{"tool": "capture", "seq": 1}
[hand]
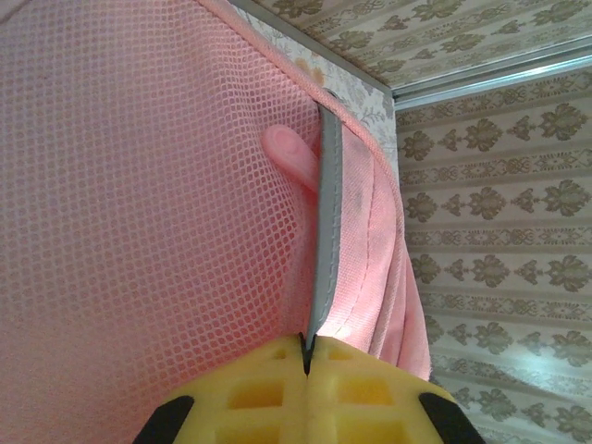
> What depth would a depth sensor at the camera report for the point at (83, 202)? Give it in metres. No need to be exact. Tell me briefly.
About 0.09m from the camera.
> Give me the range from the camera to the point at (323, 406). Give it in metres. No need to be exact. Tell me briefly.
Its depth is about 0.06m.
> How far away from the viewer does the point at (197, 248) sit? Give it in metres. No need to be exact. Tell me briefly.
Estimated at 0.10m.
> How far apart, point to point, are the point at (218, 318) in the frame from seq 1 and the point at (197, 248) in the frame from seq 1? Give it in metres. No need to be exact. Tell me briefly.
Straight line: 0.02m.
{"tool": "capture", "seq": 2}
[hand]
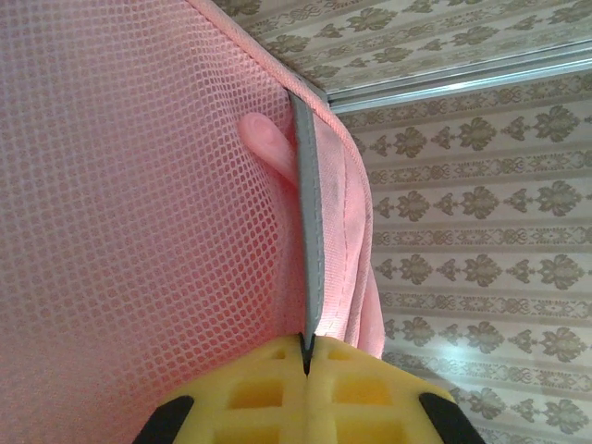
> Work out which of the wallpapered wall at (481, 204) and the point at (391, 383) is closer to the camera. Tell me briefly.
The point at (391, 383) is nearer the lens.
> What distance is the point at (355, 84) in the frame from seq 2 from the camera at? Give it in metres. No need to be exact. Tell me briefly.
Around 0.79m.
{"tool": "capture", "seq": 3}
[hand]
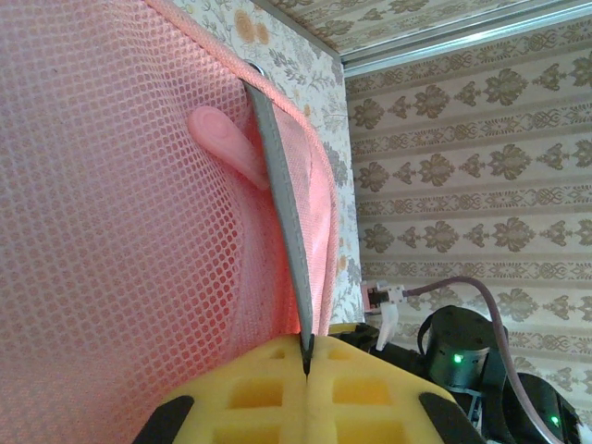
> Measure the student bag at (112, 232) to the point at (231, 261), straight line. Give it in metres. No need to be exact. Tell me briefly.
Around 0.04m, point to point.
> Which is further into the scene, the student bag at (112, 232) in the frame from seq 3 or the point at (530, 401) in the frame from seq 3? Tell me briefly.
The point at (530, 401) in the frame from seq 3 is farther.
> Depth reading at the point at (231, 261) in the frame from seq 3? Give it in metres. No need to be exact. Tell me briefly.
Approximately 0.12m.
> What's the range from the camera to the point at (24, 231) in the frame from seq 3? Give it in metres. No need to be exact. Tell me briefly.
I'd say 0.09m.
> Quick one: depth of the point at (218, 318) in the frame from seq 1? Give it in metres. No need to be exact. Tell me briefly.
Around 0.10m.
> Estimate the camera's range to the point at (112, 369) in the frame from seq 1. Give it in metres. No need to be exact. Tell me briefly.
It's 0.09m away.
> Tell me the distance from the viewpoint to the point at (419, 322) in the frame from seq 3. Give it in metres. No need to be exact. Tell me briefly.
Roughly 0.80m from the viewpoint.
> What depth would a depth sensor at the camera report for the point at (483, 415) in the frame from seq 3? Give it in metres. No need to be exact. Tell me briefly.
That's 0.34m.
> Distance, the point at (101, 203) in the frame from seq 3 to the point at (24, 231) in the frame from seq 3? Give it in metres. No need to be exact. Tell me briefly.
0.02m
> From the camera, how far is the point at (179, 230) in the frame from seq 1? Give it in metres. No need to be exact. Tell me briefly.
It's 0.10m away.
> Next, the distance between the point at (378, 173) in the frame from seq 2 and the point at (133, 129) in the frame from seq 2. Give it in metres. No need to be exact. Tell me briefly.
approx 0.78m
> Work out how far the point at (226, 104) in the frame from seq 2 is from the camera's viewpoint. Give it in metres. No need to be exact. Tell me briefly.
Looks like 0.11m.
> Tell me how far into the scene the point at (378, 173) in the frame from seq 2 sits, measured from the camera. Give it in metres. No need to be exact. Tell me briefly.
That's 0.83m.
